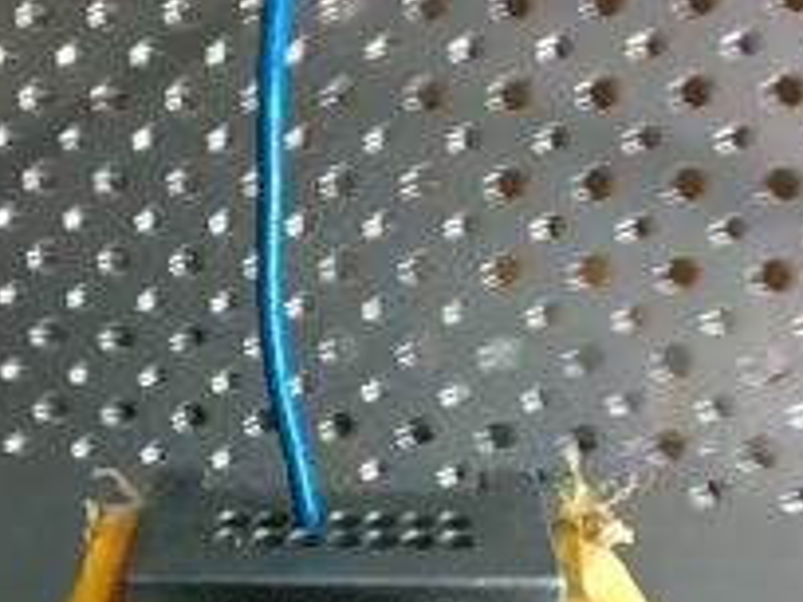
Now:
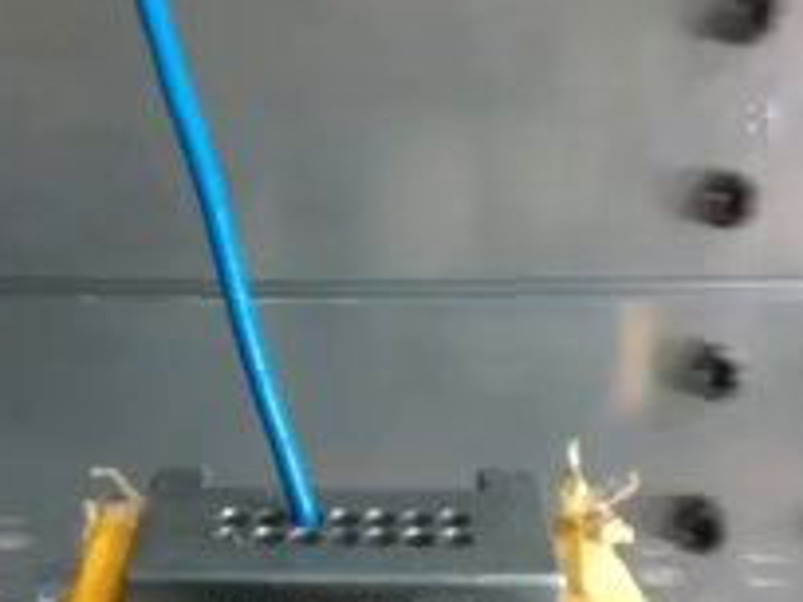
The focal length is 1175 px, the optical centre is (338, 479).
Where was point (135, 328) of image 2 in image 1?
out of view
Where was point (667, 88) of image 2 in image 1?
out of view
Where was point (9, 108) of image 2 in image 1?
out of view
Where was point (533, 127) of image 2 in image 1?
out of view
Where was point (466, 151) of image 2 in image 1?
out of view
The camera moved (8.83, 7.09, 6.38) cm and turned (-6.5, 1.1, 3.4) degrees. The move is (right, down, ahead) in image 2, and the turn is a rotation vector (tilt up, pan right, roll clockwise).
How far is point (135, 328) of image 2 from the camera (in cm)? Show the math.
In image 1: out of view, so can't triangulate
Depth by eye ≈ 24.3 cm
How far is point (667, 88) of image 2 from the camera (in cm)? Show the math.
In image 1: out of view, so can't triangulate
Depth by eye ≈ 20.8 cm
